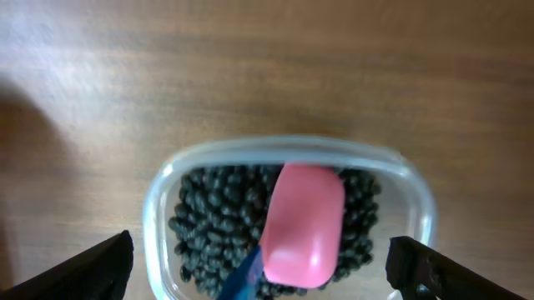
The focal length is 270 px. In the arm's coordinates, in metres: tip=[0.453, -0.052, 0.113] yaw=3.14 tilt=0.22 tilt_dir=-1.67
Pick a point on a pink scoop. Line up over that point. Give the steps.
Pink scoop: pixel (302, 225)
Going straight down, the gripper lands at: (262, 188)
Gap right in the image ≈ 0.021 m
Gap up in the image ≈ -0.017 m
Image right, in the arm's axes = (cos(yaw), sin(yaw)) = (cos(3.14), sin(3.14)) = (-1.000, 0.002)
Image up, in the arm's axes = (-sin(yaw), cos(yaw)) = (-0.002, -1.000)
Move = gap right × image right + gap up × image up = 0.021 × (-1.000, 0.002) + (-0.017) × (-0.002, -1.000) = (-0.021, 0.017) m
Goal = tip + move = (0.453, -0.052) + (-0.021, 0.017) = (0.432, -0.035) m
Distance to move = √((-0.021)² + 0.017²) = 0.027 m
Lined up to begin with (within 0.02 m)? 0.027 ≥ 0.02, so no
